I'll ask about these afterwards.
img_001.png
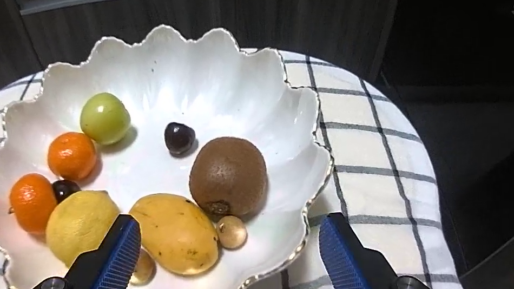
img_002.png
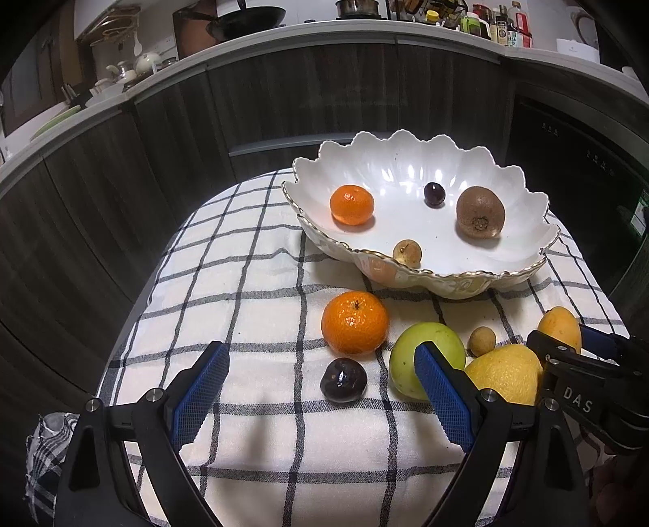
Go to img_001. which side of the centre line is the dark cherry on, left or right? left
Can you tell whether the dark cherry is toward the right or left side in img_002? right
